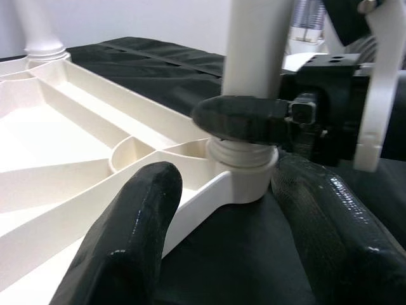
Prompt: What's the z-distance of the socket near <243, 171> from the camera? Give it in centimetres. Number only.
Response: 17.5

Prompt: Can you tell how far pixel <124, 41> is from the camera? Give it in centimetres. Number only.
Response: 55.6

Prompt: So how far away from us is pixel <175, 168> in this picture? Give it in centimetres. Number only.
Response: 9.7

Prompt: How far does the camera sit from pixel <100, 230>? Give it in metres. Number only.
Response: 0.062

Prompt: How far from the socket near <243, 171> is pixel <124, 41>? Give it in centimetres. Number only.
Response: 50.0

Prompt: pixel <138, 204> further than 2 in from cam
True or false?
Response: True.

